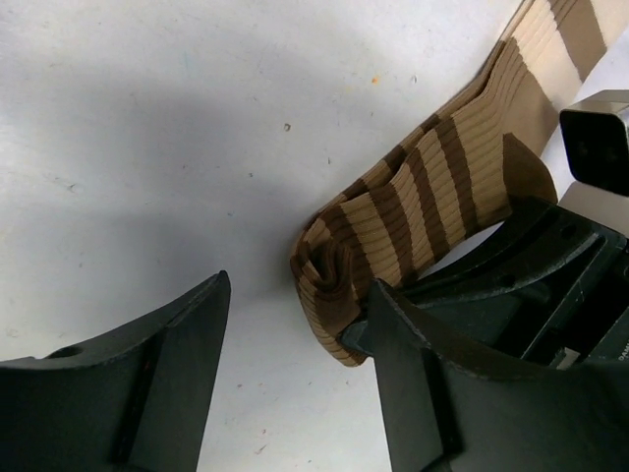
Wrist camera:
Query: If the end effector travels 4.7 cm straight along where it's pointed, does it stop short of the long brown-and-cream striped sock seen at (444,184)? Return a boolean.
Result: True
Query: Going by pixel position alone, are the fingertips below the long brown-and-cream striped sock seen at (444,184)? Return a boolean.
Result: True.
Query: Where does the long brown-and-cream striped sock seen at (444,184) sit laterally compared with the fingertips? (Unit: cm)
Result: 7.2 cm right.
